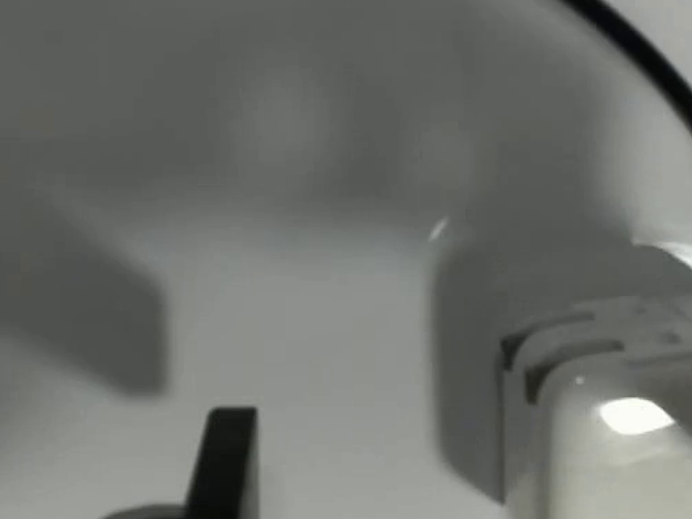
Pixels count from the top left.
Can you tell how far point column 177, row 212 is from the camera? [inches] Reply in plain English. That's 6.9 inches.
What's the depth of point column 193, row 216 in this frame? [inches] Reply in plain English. Its depth is about 6.9 inches.
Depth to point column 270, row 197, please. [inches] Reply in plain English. It's 6.9 inches away.
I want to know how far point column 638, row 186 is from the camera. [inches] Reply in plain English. Its depth is about 7.3 inches.
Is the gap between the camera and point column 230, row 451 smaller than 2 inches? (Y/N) N
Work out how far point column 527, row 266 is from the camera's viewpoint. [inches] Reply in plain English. 7.4 inches.
